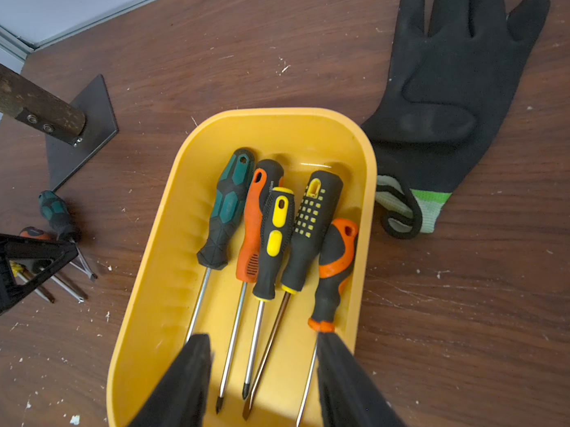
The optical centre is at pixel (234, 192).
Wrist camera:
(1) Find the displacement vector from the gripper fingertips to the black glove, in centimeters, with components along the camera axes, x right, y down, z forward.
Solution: (15.5, -14.2, 12.1)
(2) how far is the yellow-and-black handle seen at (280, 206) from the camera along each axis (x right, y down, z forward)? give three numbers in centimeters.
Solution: (2.4, 1.0, 22.0)
